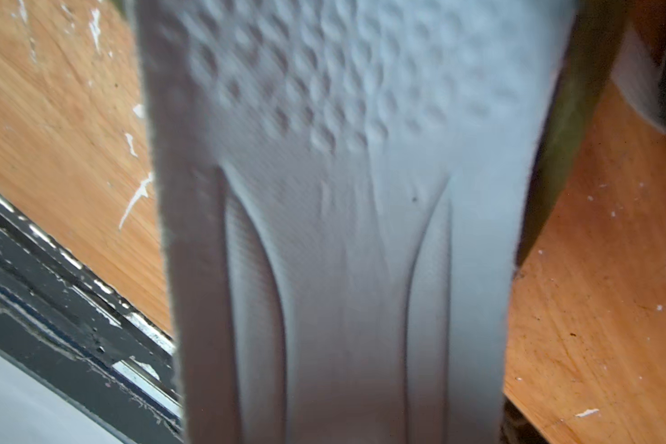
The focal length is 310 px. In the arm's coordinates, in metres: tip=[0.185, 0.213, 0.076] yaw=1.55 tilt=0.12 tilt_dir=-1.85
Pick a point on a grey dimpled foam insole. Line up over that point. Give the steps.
Grey dimpled foam insole: at (373, 165)
Spot straight below the gripper: (383, 274)
Error right in the picture ≈ 0.003 m
Error up in the picture ≈ 0.072 m
Picture right, in the arm's axes = (cos(yaw), sin(yaw)) = (cos(1.55), sin(1.55)) = (0.021, 1.000)
Picture up, in the arm's axes = (-sin(yaw), cos(yaw)) = (-1.000, 0.021)
Move = error right · picture right + error up · picture up = 0.003 · (0.021, 1.000) + 0.072 · (-1.000, 0.021) = (-0.072, 0.005) m
Goal = tip + move = (0.185, 0.213) + (-0.072, 0.005) = (0.113, 0.218) m
Distance to move = √((-0.072)² + 0.005²) = 0.072 m
Already lined up (within 0.02 m)? 0.072 ≥ 0.02, so no
